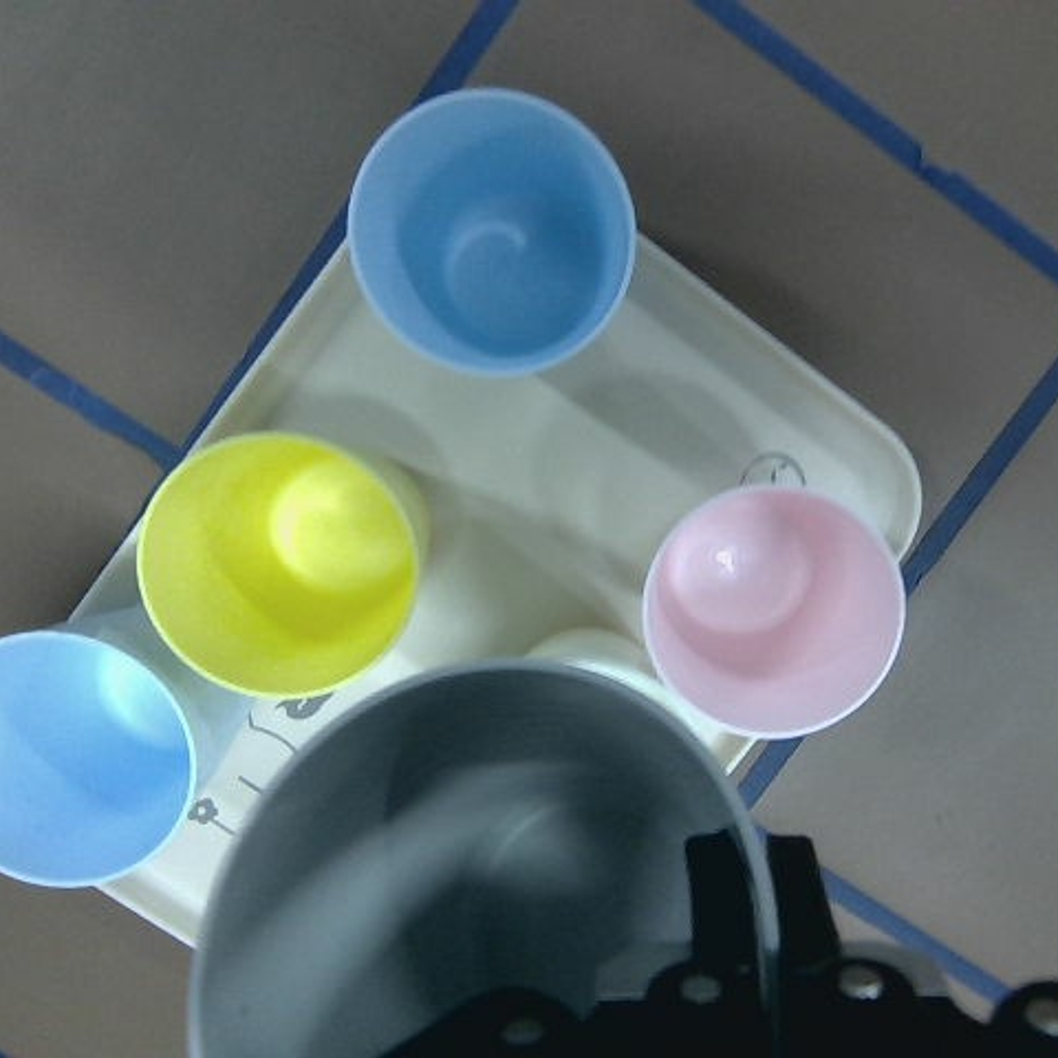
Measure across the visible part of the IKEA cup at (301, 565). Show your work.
Real span ≈ 8.0 cm
Edges: (137, 565), (419, 565)
Apparent span = 419 - 137 = 282 px
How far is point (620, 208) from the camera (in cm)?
27.9
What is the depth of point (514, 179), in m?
0.307
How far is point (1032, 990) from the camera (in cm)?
10.9
